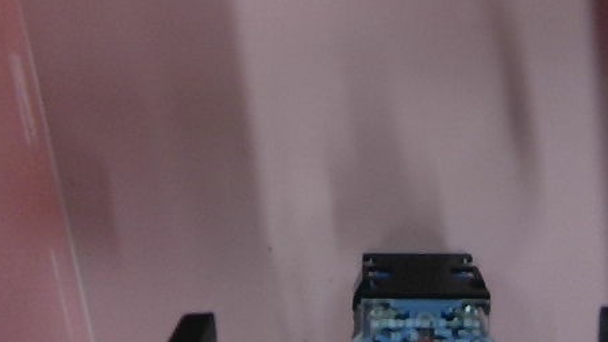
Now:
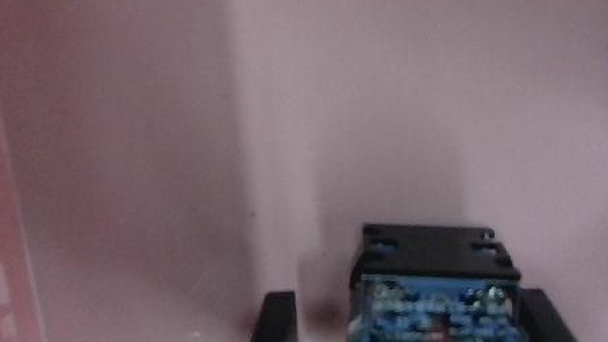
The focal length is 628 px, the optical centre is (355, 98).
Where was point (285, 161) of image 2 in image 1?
[296, 204]
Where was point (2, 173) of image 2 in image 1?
[60, 222]
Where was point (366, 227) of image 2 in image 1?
[365, 257]
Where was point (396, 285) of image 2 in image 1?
[389, 307]
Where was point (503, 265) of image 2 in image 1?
[476, 287]
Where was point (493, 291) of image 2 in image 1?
[469, 308]
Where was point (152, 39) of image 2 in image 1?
[182, 108]
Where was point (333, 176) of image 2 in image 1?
[335, 215]
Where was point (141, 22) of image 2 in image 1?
[173, 94]
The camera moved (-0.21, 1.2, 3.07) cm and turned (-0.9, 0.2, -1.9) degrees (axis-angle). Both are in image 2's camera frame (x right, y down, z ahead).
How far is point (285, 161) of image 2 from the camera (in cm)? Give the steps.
In image 1: (296, 204)
Lens distortion: small
Without the rotation = (296, 204) rotated by (0.9, -0.2, 1.9) degrees = (291, 192)
Parallax in y = 192 - 161 = 31 px
Pixels from centre = 192 - 98 = 94 px
Depth = (focal length · move down - pixels from centre · move ahead) / parallax = (628 · 1.2 - 94 · 3.07) / 31 = (753.6 - 288.58) / 31 = 465.02 / 31 = 15.0 cm
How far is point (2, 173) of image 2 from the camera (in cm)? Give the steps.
In image 1: (60, 222)
Lens distortion: small
Without the rotation = (60, 222) rotated by (0.9, -0.2, 1.9) degrees = (54, 202)
Parallax in x = 54 - 2 = 52 px
Pixels from centre = 54 - 355 = -301 px
Depth = (focal length · move right - pixels from centre · move ahead) / parallax = (628 · (-0.21) - (-301) · 3.07) / 52 = (-131.88 - (-924.07)) / 52 = 792.19 / 52 = 15.2 cm
